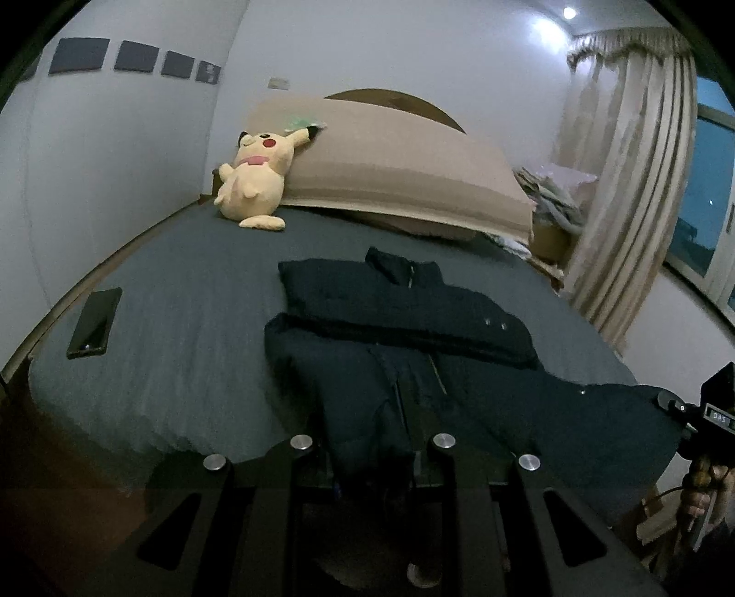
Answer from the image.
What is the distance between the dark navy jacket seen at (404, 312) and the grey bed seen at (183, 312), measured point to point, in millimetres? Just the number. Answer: 325
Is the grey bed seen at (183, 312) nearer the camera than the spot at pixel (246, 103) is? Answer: Yep.
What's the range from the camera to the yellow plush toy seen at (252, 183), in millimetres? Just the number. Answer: 624
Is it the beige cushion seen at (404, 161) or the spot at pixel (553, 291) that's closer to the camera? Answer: beige cushion seen at (404, 161)
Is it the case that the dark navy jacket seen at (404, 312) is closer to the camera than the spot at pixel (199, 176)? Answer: Yep.
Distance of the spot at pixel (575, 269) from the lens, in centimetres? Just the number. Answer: 136.1
